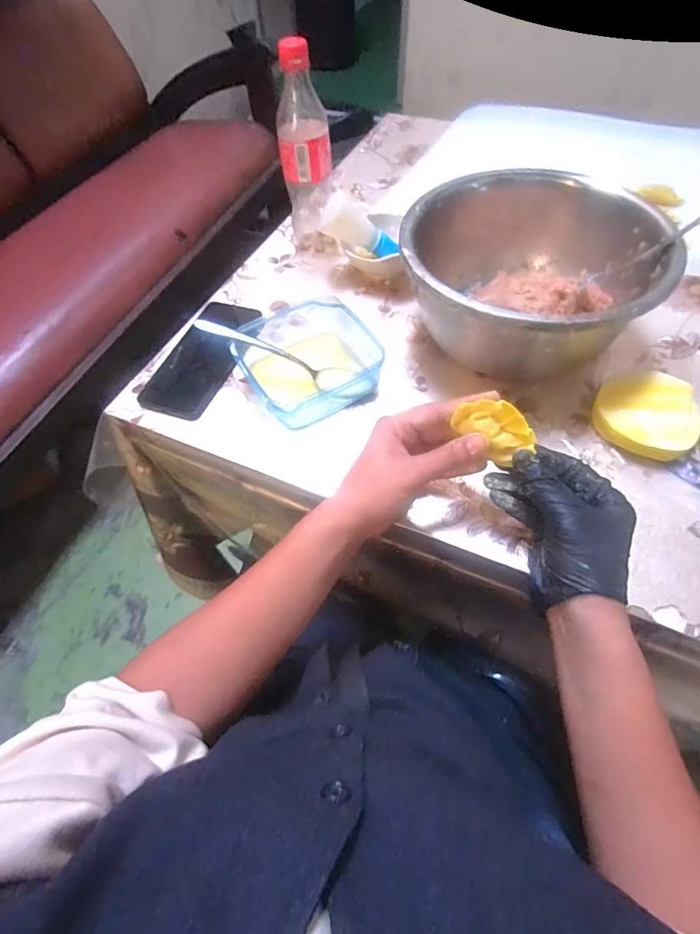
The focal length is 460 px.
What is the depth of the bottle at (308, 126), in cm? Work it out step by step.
Edge pixels: (293, 35), (313, 235)
Actual span ≈ 24.3 cm
Span in pixels = √((313 − 293)² + (235 − 35)²) = 201 px
Depth = focal length × actual span ÷ span in pixels = 460 × 24.3 ÷ 201 = 55.6 cm
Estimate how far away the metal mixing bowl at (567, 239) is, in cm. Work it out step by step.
Edge pixels: (405, 267), (686, 267)
Actual span ≈ 28.7 cm
Span in pixels = 686 − 405 = 281 px
Depth = focal length × actual span ÷ span in pixels = 460 × 28.7 ÷ 281 = 47.0 cm
